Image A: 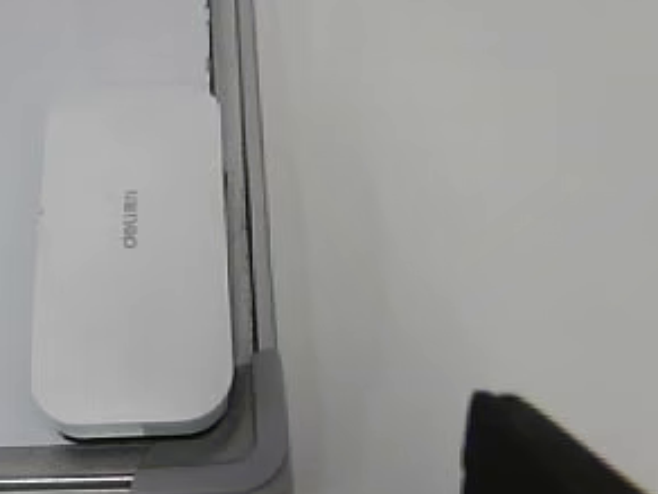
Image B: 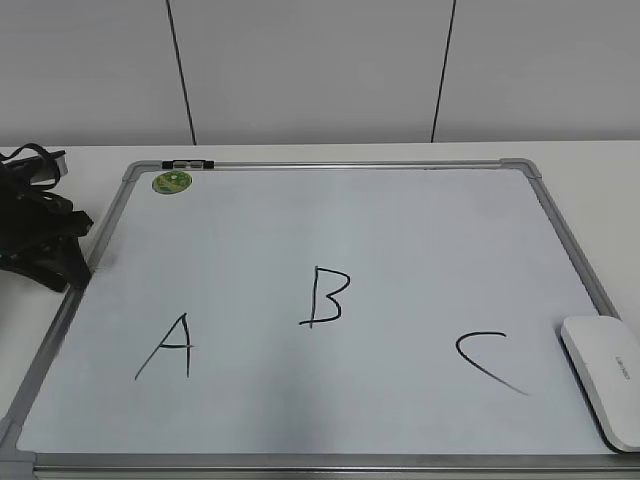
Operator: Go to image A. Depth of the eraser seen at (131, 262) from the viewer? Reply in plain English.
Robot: I'd say 14.5 in.
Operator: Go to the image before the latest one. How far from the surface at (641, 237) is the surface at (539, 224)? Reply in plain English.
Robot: About 1.3 in.
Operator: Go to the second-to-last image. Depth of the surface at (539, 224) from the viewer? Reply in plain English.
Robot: The depth is 15.8 in.
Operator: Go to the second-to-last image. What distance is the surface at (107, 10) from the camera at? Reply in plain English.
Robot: Estimated at 17.5 in.
